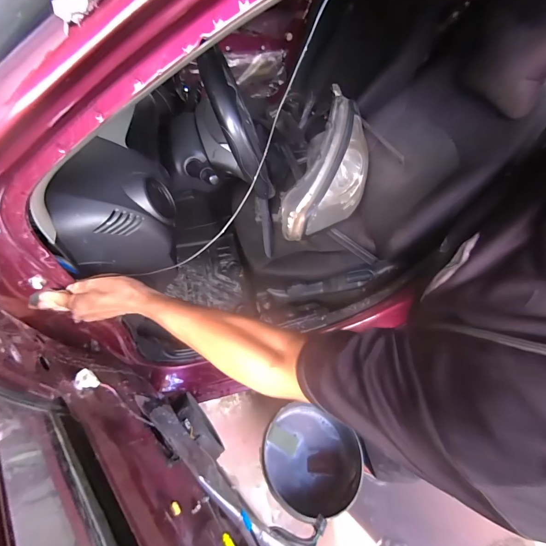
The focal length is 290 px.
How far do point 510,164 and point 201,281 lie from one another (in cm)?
103.1

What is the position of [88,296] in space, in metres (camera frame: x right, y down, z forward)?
(-0.268, 0.032, 0.428)

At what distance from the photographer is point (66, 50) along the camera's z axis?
235mm

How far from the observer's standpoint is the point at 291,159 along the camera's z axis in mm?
1095

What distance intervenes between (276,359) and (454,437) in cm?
20.6

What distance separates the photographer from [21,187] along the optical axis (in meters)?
0.33

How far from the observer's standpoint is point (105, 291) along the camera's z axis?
1.428ft

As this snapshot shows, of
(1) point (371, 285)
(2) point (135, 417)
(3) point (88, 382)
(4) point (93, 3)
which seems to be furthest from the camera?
(1) point (371, 285)

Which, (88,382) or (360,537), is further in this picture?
(360,537)

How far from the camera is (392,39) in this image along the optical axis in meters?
1.40

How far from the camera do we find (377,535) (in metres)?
1.05

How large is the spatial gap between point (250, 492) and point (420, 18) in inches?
87.44

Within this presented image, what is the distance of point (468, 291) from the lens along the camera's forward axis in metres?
0.22

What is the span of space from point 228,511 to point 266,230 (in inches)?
26.79

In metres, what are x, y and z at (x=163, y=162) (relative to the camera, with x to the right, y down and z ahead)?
(-0.326, -0.332, 0.854)

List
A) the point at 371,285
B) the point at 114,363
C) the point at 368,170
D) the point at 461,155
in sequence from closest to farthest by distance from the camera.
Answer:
the point at 114,363 → the point at 461,155 → the point at 368,170 → the point at 371,285

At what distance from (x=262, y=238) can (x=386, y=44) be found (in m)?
1.29

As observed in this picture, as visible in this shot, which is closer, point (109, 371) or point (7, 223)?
point (7, 223)

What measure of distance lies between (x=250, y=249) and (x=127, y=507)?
2.313ft

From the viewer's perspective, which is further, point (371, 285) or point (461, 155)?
point (371, 285)

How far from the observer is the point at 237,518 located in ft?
1.59

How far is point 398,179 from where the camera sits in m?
0.92

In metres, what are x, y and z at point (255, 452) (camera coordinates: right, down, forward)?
(-0.067, 0.677, 1.152)
